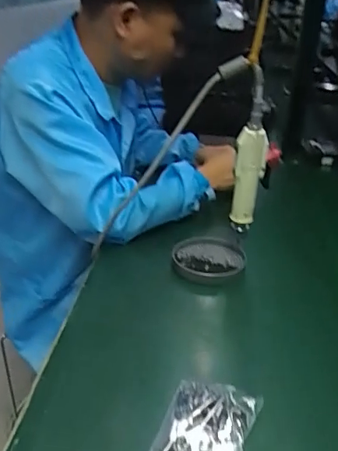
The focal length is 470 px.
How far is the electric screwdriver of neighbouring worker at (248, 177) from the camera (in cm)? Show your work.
Edge pixels: (252, 124), (241, 230)
Real size ~ 15.9 cm
Apparent size = sqrt((252 - 241)**2 + (230 - 124)**2) = 107 px
Distance = focal length * real size / apparent size = 470 * 15.9 / 107 = 69.8 cm
